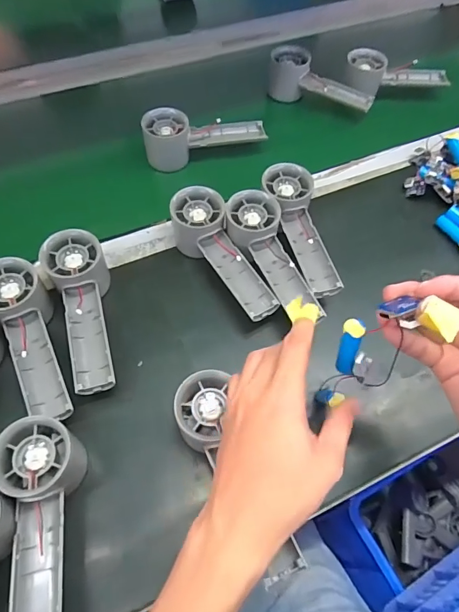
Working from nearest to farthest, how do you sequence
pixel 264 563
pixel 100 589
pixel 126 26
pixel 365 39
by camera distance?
pixel 264 563 < pixel 100 589 < pixel 126 26 < pixel 365 39

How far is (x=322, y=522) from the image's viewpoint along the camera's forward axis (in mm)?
848

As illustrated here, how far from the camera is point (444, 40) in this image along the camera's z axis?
1.232 metres

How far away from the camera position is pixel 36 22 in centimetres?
95.9

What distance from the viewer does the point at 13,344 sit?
0.377 m

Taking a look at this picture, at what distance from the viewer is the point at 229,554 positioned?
0.758 ft

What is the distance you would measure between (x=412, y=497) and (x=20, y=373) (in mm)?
837

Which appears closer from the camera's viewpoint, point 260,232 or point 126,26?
point 260,232

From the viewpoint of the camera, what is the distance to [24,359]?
14.76 inches

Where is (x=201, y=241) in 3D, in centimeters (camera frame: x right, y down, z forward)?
(-2.9, -6.8, 43.9)

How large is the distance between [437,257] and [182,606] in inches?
16.70

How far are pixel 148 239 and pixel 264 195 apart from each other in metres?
0.143

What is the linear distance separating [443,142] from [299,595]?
1.896 feet

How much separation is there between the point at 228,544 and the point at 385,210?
418mm

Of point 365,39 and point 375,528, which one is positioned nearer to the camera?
point 375,528

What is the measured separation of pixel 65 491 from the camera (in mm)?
323

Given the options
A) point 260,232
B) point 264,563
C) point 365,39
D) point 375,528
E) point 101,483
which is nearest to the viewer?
point 264,563

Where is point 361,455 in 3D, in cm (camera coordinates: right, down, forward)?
(12.4, 14.0, 39.2)

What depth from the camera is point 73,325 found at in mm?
394

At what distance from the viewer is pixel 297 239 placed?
45.5 cm

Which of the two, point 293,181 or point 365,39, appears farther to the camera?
point 365,39

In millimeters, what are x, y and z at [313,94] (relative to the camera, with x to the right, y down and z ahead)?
(121, -306, 604)

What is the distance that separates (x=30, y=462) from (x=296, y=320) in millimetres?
227
